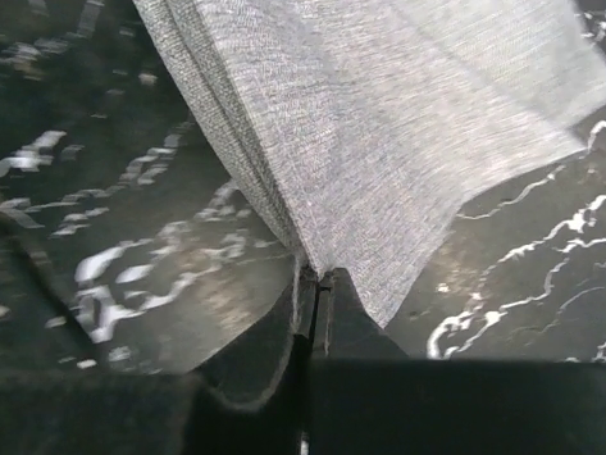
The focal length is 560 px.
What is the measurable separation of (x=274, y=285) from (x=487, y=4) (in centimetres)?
18.4

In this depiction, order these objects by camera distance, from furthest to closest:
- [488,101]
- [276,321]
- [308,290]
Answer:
[488,101] > [308,290] > [276,321]

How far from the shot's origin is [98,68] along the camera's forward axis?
289 mm

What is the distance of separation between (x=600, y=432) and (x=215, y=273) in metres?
0.271

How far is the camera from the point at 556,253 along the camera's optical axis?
292 mm

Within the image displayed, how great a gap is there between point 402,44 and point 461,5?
0.040 m

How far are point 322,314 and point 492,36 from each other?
0.752ft

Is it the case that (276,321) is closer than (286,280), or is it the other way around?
(276,321)

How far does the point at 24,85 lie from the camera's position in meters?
0.289

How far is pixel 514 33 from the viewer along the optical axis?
28.2cm

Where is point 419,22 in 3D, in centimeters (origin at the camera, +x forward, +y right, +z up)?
(27.5, 5.9, 10.4)

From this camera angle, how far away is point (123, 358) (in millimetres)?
296

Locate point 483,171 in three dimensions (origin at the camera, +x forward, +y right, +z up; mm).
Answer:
(283, 95, 29)

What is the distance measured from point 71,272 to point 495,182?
22.4 cm

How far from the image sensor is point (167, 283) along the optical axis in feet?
0.964

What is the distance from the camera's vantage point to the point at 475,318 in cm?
29.4

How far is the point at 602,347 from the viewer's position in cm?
29.5

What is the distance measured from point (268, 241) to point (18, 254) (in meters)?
0.127

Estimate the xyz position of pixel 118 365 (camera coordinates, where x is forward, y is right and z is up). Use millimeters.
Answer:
(296, -94, -71)

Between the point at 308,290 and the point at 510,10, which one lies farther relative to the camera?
the point at 510,10

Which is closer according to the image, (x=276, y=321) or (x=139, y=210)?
(x=276, y=321)

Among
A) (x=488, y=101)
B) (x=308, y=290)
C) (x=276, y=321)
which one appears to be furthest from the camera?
(x=488, y=101)

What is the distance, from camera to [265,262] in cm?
29.3
